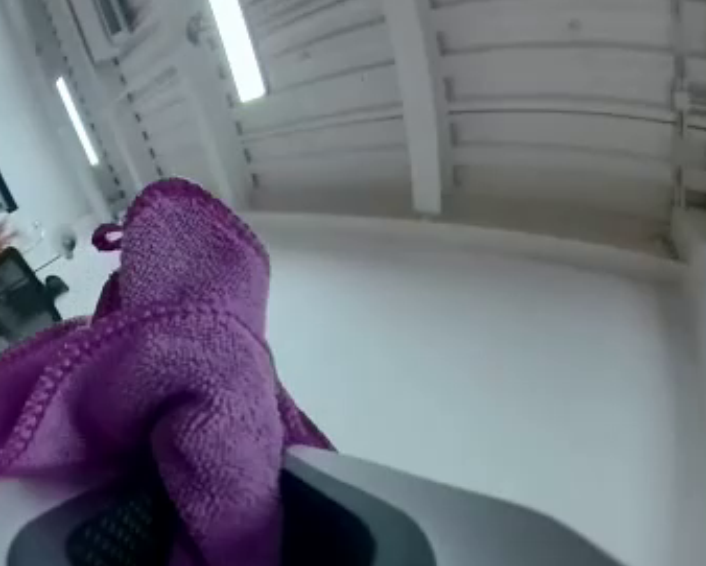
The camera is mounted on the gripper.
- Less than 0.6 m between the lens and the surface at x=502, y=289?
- No
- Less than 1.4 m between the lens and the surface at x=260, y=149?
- No
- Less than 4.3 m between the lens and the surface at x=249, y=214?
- Yes
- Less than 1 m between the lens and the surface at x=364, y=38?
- No
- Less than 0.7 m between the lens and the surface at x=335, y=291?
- No
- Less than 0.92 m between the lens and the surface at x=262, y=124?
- No
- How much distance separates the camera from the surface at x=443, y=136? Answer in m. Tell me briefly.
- It's roughly 1.73 m from the lens.
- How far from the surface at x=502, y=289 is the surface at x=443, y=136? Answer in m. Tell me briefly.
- Straight line: 0.87 m.
